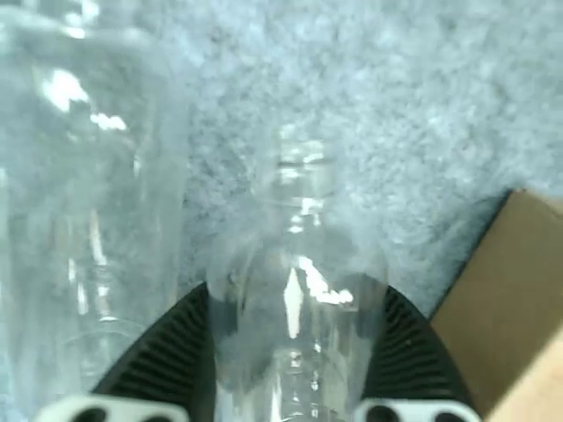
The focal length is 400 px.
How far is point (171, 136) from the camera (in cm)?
10.4
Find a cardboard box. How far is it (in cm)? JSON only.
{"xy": [499, 316], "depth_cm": 9.3}
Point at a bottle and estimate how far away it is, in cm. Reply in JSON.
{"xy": [91, 162], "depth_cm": 10.8}
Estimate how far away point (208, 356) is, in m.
0.094
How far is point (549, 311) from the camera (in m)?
0.078
